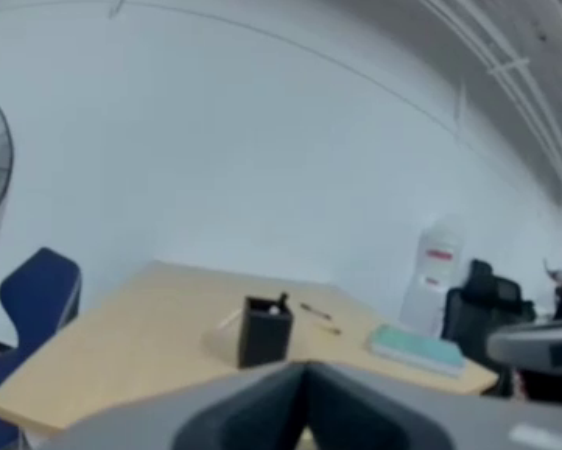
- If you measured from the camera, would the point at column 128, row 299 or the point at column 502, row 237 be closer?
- the point at column 128, row 299
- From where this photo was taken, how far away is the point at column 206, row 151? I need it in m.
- about 1.11 m
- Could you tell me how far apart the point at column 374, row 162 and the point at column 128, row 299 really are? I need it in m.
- about 1.40 m
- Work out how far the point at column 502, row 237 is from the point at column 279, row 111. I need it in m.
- about 2.54 m
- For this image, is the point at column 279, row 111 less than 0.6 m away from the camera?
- nope
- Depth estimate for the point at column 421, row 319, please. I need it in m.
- about 1.35 m
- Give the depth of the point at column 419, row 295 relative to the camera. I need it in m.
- about 1.41 m
